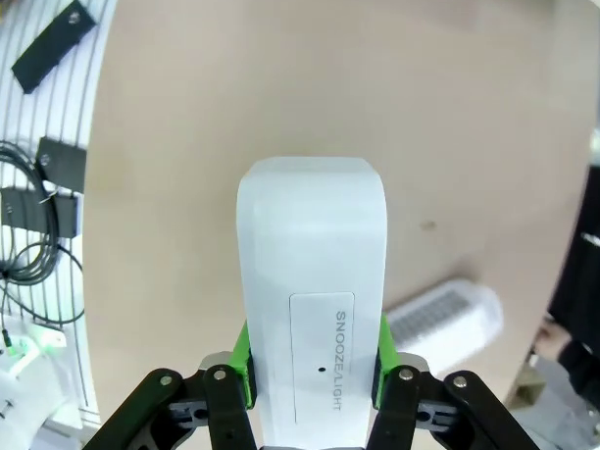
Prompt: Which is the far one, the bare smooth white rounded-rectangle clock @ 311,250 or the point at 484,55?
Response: The point at 484,55 is deeper.

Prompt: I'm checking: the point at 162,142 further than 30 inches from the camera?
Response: no

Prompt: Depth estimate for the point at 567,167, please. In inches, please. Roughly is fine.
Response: Its depth is about 14 inches.

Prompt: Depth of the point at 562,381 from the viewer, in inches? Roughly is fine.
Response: Looks like 63 inches.

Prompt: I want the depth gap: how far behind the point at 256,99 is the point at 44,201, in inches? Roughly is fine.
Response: Just about 4 inches.

